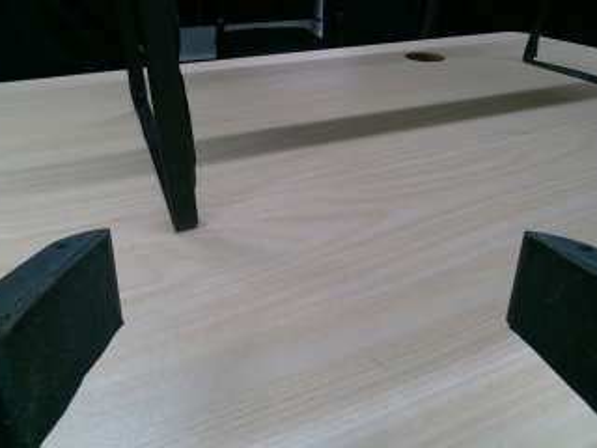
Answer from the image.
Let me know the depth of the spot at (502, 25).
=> Around 1.349 meters.
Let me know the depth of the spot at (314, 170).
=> Around 0.270 meters.
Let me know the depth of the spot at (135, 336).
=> Around 0.157 meters.
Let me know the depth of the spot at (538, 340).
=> Around 0.084 meters.
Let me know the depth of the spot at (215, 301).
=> Around 0.173 meters.
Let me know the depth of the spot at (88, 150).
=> Around 0.287 meters.
